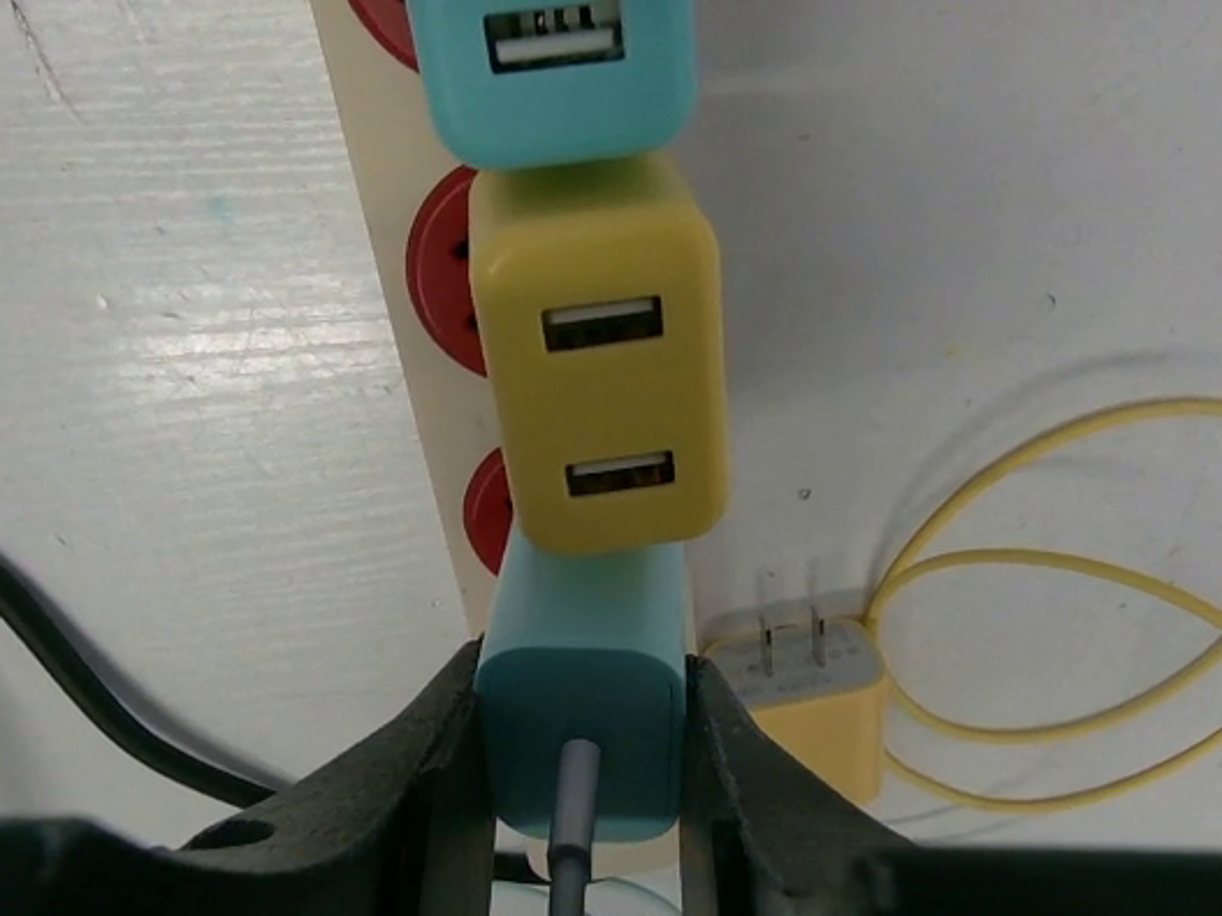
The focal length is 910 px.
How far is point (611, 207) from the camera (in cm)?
8.9
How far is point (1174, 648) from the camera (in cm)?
25.0
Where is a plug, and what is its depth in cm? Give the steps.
Pixel: (536, 82)
Edge pixels: (425, 84), (696, 84)
Size in the image = 696 - 425 = 271 px
True size ≈ 2.5 cm
Distance = focal length × true size / size in the image = 910 × 2.5 / 271 = 8.4 cm
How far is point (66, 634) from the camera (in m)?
0.20
